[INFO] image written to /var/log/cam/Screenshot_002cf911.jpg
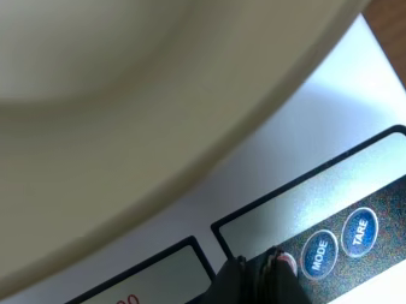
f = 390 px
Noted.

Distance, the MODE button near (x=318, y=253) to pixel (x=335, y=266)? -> Roughly 0.7 cm
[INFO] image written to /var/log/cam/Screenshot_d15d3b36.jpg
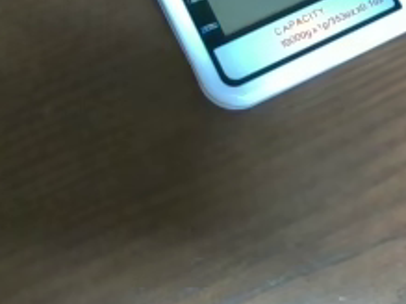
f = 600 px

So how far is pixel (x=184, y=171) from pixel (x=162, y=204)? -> Roughly 1.3 cm
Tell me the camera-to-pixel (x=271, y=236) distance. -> Roughly 19.9 cm
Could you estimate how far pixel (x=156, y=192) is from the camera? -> Roughly 20.1 cm
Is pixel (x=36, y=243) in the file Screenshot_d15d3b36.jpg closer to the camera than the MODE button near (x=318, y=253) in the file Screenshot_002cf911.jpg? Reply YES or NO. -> NO
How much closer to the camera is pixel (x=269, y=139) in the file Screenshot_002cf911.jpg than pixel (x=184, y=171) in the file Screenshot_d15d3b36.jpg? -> 8.7 cm
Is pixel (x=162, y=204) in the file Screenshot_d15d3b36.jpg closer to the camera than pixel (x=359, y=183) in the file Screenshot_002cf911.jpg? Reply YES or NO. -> NO
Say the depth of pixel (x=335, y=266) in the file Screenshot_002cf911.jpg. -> Roughly 11.5 cm
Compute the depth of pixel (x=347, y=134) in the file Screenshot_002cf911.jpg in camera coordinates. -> Roughly 11.3 cm
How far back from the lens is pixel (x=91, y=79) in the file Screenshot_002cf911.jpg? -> Roughly 10.3 cm
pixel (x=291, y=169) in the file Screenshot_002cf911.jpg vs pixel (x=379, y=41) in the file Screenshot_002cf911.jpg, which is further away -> Pixel (x=379, y=41) in the file Screenshot_002cf911.jpg
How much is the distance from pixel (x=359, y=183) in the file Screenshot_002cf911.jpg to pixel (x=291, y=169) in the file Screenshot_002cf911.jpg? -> Roughly 2.1 cm
